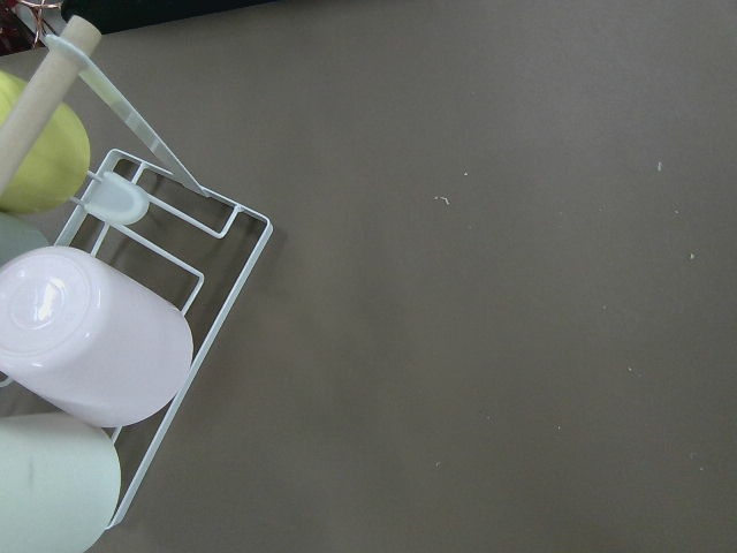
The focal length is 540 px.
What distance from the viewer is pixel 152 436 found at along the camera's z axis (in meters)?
0.359

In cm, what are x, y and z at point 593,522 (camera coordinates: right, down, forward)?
(14.8, 16.0, 35.2)

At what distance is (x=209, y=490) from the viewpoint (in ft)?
1.161

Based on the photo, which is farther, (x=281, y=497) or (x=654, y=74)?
(x=654, y=74)

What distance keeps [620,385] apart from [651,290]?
72 millimetres

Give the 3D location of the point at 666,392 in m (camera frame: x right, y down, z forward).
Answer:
(0.205, 0.078, 0.370)

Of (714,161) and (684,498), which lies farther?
(714,161)

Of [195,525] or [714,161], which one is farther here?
[714,161]

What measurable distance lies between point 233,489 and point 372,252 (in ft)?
0.610

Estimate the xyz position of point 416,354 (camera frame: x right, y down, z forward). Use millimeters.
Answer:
(33, 52, 373)

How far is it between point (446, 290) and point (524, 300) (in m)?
0.056

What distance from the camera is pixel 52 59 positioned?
8.78 inches

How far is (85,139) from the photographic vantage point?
318 mm

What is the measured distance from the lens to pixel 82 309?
0.712 ft

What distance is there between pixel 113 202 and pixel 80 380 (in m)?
0.077

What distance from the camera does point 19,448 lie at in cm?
22.5

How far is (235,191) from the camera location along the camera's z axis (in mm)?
396

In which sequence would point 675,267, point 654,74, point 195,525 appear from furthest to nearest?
point 654,74 > point 675,267 > point 195,525

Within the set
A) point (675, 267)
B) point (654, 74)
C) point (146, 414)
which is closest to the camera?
point (146, 414)

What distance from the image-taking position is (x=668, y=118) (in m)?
0.411

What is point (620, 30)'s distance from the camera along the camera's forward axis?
42.6cm

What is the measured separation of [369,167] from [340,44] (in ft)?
0.348

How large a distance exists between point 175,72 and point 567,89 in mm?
304
